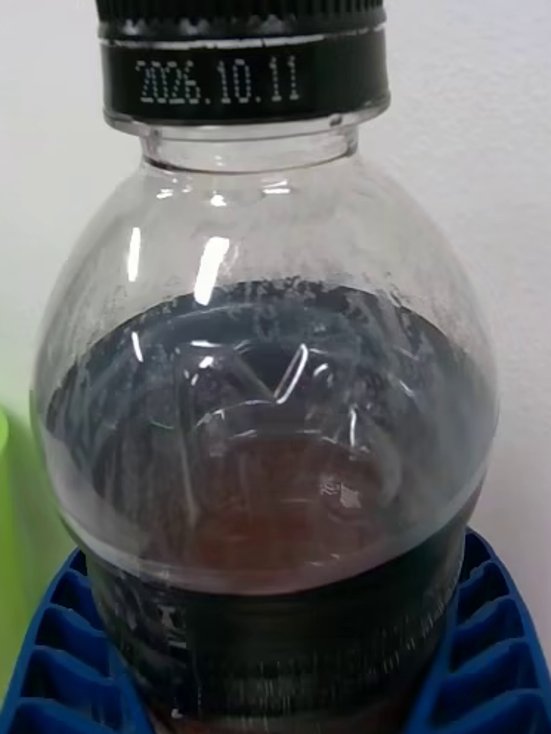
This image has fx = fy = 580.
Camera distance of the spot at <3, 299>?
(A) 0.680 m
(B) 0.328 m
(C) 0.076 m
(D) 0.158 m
B
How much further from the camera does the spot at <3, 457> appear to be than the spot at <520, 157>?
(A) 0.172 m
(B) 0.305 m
A
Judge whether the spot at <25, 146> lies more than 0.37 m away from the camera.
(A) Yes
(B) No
B
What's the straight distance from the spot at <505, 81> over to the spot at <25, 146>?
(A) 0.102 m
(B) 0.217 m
B
